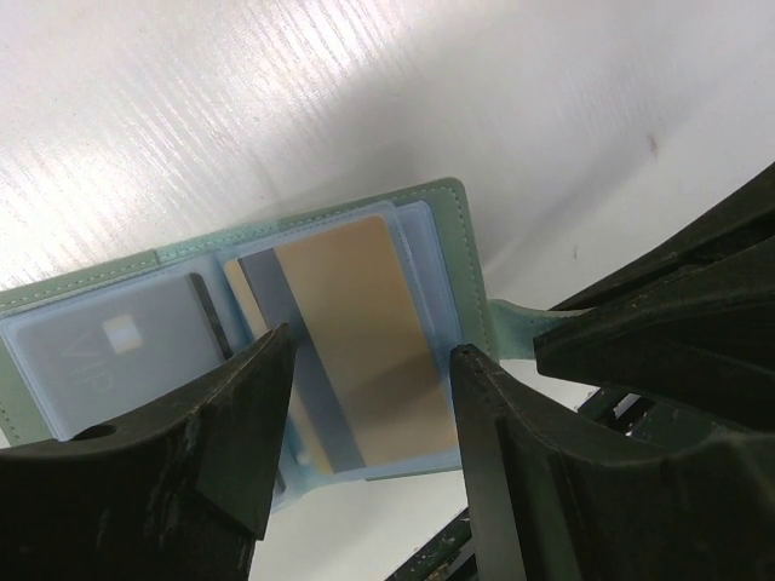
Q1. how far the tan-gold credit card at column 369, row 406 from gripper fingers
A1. 2.1 centimeters.

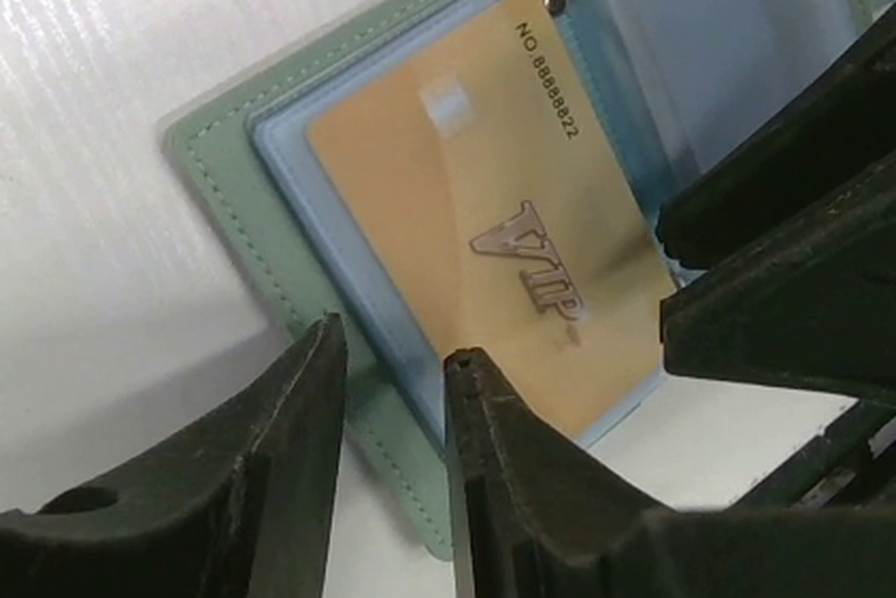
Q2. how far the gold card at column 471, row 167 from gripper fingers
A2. 4.1 centimeters.

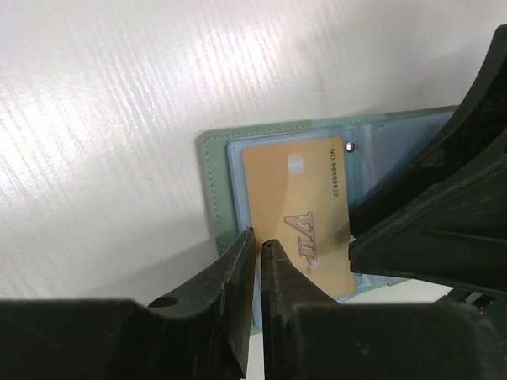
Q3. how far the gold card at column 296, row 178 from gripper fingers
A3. 4.0 centimeters.

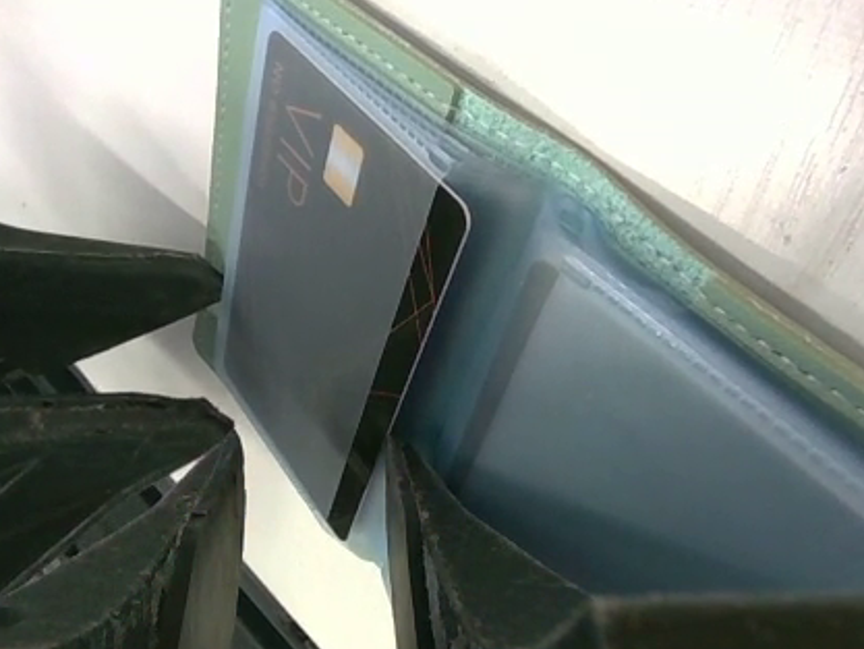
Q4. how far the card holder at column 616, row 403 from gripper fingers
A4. 6.1 centimeters.

